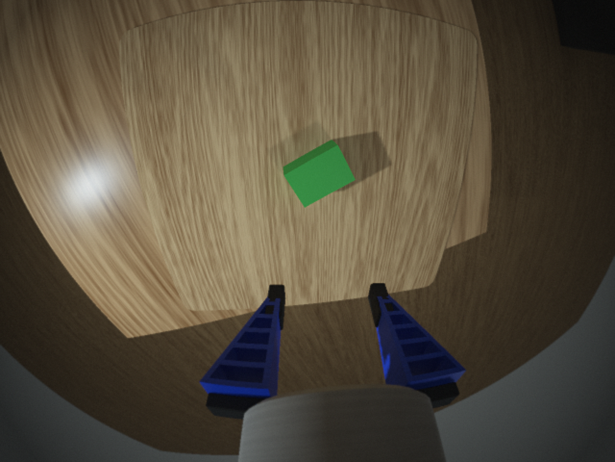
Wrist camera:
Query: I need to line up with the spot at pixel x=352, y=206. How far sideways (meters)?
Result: 0.035 to the right
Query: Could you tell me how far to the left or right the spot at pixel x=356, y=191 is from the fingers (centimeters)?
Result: 3.8 to the right
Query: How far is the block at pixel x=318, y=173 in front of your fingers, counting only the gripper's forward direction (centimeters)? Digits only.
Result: 11.1
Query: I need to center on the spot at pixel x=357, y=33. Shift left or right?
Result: right
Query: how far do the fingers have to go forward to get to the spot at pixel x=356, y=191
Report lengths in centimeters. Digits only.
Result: 14.0
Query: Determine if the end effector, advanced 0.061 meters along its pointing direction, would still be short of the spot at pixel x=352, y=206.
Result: Yep
